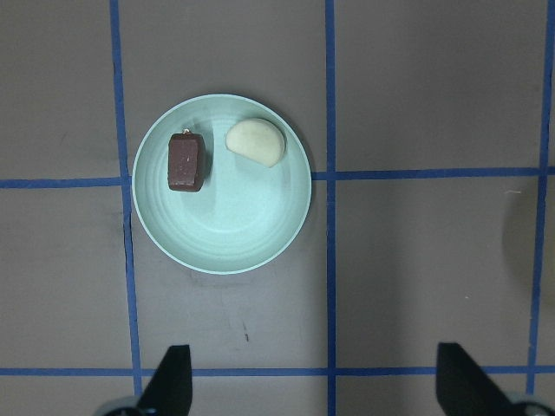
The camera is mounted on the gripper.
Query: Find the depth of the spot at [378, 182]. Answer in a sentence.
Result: The spot at [378, 182] sits 0.465 m from the camera.
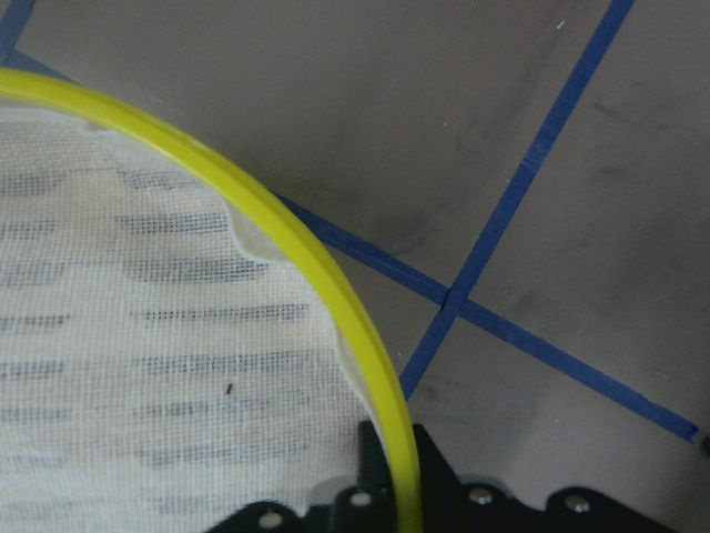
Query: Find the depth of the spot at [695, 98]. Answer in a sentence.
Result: The spot at [695, 98] sits 0.256 m from the camera.
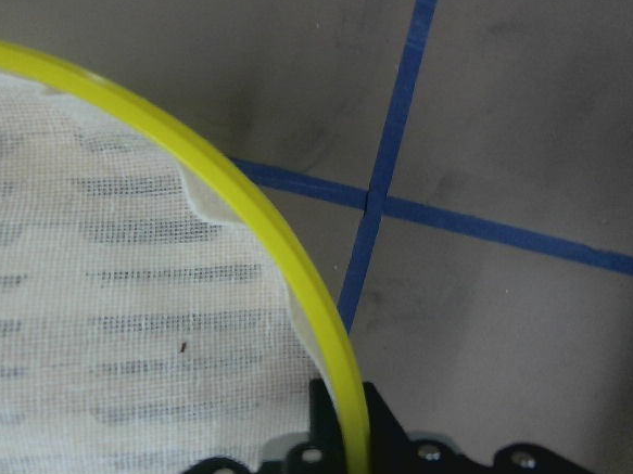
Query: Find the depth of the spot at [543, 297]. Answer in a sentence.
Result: The spot at [543, 297] sits 0.267 m from the camera.
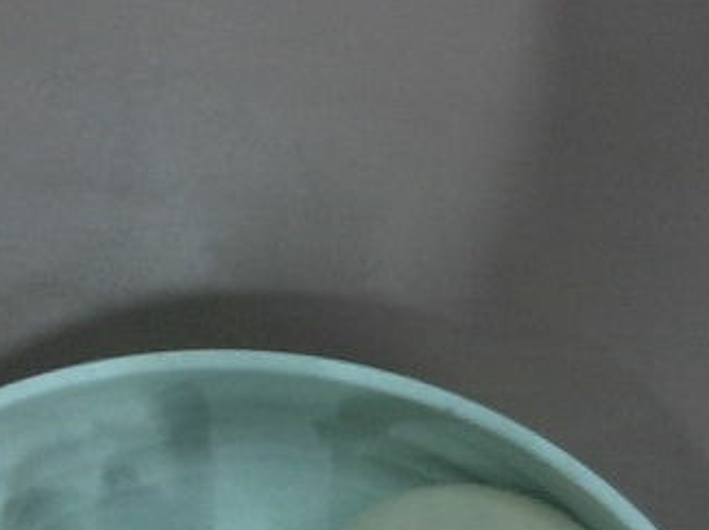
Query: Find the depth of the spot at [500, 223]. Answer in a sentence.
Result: The spot at [500, 223] sits 0.182 m from the camera.
